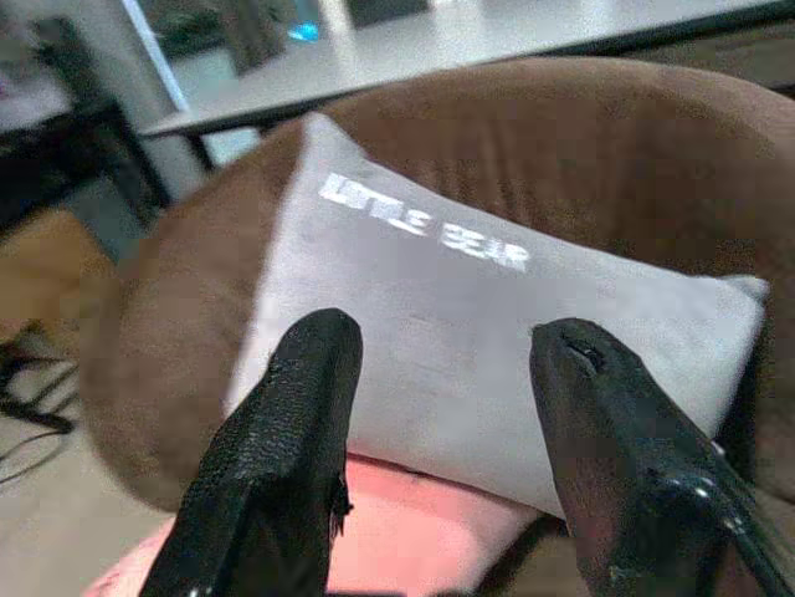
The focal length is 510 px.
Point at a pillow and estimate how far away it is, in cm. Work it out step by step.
Position in the image: (445, 285)
Edges: (448, 479), (530, 229)
Apparent size = sqrt((530 - 448)^2 + (479 - 229)^2) = 263 px
Physical size ≈ 21.0 cm
Depth = focal length * physical size / apparent size = 510 * 21.0 / 263 = 40.7 cm
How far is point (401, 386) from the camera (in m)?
0.376
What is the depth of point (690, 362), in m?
0.388
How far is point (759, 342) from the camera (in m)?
0.458
